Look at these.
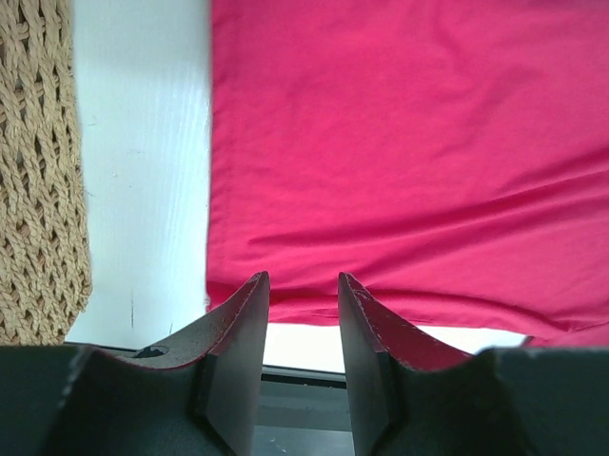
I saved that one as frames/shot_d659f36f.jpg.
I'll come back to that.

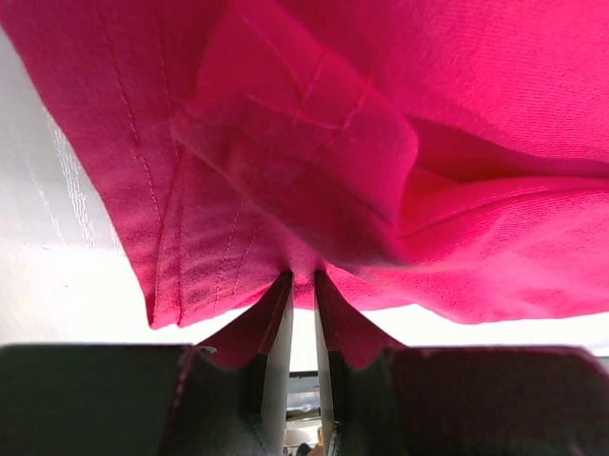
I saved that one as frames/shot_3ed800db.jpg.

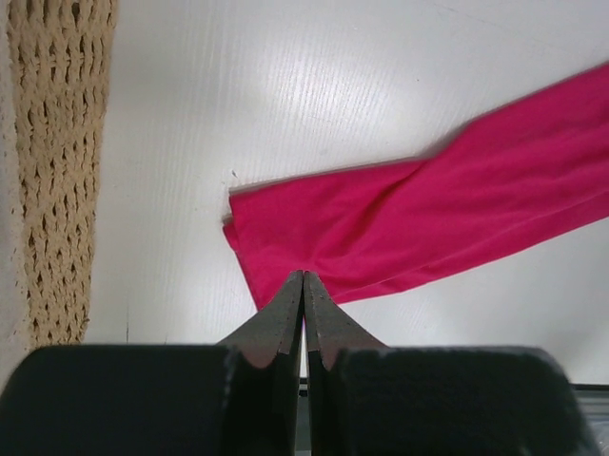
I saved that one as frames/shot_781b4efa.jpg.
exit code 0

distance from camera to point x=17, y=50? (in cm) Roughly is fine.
16

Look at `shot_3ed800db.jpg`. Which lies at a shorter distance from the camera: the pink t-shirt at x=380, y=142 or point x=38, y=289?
pink t-shirt at x=380, y=142

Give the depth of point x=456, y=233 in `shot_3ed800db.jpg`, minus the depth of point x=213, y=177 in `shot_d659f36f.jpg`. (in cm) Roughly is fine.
-18

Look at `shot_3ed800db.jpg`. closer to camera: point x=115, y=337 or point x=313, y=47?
point x=313, y=47

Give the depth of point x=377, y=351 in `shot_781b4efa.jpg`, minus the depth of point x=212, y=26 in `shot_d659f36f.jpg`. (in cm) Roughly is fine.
-19

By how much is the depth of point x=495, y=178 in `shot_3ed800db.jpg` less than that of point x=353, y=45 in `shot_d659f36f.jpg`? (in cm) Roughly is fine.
12

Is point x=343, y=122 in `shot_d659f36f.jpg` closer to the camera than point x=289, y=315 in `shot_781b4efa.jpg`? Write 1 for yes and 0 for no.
0

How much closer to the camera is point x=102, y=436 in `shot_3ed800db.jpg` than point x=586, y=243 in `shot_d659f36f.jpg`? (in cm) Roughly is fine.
33

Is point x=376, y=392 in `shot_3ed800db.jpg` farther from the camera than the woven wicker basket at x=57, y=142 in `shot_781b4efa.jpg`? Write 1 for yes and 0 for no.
0

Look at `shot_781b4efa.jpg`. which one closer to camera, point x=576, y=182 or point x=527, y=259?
point x=576, y=182

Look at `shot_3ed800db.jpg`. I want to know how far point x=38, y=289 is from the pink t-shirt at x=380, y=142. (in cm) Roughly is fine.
13

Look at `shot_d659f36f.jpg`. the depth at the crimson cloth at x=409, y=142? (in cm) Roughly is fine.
28

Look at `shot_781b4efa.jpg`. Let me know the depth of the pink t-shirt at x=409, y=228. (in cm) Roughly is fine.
39

